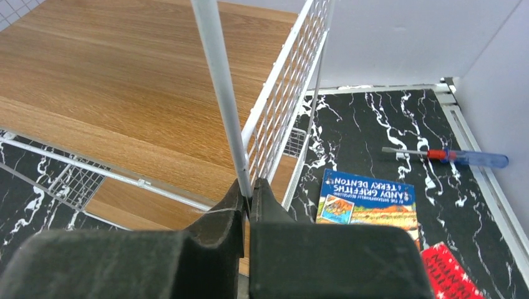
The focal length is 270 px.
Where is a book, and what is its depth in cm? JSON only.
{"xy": [360, 199], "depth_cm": 38.1}
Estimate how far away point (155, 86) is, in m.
0.190
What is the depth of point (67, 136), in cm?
17.5
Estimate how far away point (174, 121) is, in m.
0.174
